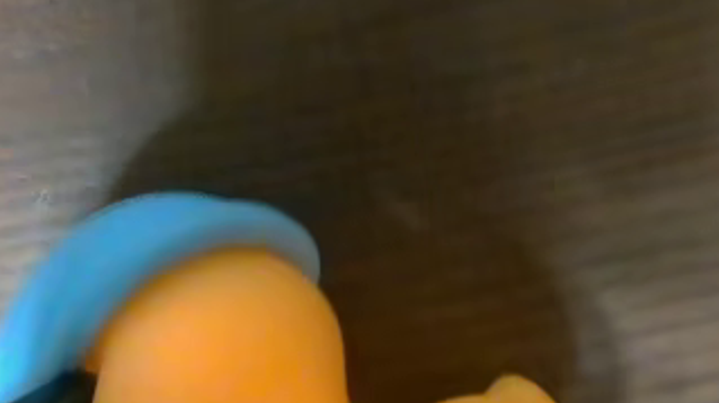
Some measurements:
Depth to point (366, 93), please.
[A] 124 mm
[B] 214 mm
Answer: A
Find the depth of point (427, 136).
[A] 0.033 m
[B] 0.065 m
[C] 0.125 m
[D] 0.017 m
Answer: C
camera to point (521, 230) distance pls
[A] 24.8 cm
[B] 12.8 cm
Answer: B
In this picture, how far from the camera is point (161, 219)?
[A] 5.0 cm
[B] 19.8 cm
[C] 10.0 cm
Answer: C
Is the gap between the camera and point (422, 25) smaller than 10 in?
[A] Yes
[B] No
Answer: A
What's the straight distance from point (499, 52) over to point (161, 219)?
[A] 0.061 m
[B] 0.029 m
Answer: A
